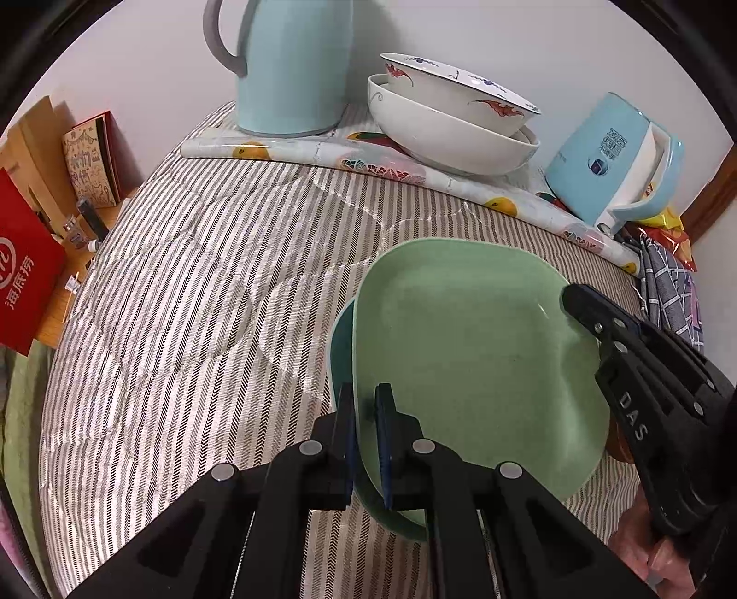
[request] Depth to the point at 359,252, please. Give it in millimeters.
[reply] I'd say 198 millimeters.
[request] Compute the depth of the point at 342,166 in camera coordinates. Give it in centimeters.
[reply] The point at 342,166 sits about 22.6 centimeters away.
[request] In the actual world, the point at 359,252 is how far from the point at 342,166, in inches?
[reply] They're about 3.7 inches apart.
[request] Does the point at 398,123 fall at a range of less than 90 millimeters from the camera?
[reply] No.
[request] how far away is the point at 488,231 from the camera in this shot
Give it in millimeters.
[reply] That's 236 millimeters.
